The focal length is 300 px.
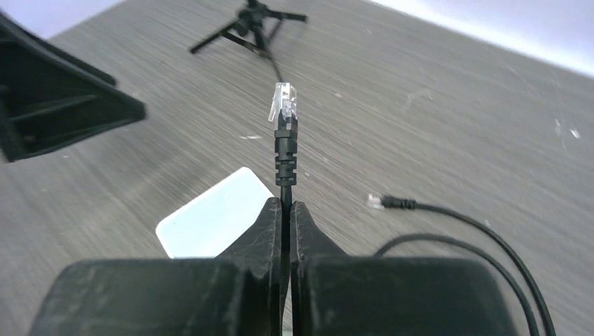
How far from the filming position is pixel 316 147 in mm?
338

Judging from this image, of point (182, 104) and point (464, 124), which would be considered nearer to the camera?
point (464, 124)

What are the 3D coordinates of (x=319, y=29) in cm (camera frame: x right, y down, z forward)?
(4.0, -21.8, 46.2)

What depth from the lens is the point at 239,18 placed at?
376mm

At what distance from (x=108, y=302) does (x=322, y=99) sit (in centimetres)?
36.8

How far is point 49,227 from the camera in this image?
0.998ft

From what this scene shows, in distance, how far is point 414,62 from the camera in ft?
1.335

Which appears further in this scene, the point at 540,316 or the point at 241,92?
the point at 241,92

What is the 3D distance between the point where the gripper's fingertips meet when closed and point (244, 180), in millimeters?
151

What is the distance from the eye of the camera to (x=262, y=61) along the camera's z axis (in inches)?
16.85

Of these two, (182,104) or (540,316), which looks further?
(182,104)

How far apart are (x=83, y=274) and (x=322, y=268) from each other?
27 mm

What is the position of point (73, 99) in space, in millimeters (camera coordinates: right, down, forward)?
(-138, -45, 188)

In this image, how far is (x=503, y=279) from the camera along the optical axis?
0.250 metres

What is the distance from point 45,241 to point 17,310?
6.3 centimetres

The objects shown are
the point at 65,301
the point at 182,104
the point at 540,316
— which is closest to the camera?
the point at 65,301

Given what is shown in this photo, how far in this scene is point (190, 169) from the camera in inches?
13.11

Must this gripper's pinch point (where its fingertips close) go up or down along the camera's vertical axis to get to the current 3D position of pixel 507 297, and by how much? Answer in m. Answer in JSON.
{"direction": "down", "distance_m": 0.084}

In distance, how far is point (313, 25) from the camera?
47.0cm

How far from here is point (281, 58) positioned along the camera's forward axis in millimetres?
429

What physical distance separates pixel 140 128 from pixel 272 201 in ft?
0.992

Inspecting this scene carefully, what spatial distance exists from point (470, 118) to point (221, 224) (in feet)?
0.982

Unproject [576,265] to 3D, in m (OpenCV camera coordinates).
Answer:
(0.238, 0.079, 0.252)

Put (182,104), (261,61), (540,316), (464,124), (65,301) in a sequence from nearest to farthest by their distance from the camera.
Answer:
(65,301) < (540,316) < (464,124) < (182,104) < (261,61)

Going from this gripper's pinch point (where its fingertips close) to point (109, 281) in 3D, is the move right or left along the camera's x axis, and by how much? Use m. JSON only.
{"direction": "left", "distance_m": 0.017}

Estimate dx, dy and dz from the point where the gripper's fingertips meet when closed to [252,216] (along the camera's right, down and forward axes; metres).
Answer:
(-0.034, 0.022, 0.123)

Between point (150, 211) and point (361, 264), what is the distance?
314 mm
